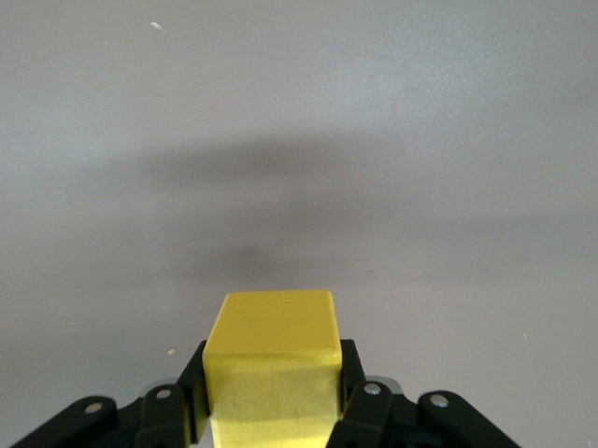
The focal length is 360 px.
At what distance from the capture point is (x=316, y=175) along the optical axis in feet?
0.939

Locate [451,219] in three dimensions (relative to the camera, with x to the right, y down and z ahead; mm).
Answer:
(120, -4, 286)

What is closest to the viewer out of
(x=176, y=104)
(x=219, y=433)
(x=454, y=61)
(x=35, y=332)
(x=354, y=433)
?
(x=354, y=433)

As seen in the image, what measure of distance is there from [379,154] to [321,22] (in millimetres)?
103

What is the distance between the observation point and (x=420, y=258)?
297mm

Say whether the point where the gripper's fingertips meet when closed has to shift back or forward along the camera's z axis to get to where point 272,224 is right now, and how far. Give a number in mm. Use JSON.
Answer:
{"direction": "forward", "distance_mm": 136}

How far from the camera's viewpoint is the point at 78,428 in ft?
0.315

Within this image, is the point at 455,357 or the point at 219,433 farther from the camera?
the point at 455,357

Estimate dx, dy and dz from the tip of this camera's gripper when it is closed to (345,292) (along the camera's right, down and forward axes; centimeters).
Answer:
(4.8, -0.2, 14.6)

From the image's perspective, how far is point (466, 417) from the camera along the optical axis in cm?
9.8

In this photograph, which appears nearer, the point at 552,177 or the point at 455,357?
the point at 552,177

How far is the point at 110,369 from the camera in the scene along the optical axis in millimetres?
351

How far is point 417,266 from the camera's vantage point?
29.9 centimetres

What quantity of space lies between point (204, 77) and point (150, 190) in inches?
4.00

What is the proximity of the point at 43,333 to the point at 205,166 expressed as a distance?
0.236 m

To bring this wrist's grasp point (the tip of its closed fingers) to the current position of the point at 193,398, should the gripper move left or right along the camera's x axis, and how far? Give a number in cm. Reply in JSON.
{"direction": "left", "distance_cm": 2.5}

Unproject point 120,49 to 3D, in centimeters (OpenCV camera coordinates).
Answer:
(-13.8, -13.4, 27.3)

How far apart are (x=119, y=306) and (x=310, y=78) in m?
0.262

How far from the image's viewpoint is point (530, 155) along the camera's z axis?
0.269m

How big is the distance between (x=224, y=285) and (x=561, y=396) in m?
0.315

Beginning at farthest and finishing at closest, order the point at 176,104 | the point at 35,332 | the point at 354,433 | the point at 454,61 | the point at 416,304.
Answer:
the point at 35,332 → the point at 416,304 → the point at 176,104 → the point at 454,61 → the point at 354,433

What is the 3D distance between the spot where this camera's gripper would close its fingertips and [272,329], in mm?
32

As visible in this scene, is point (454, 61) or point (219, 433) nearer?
point (219, 433)

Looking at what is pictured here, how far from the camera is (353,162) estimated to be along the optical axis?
0.281 meters

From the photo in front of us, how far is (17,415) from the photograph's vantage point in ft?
1.231

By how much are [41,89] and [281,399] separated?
30.6 cm

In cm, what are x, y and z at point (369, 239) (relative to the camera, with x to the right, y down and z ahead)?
(5.6, 1.1, 29.6)
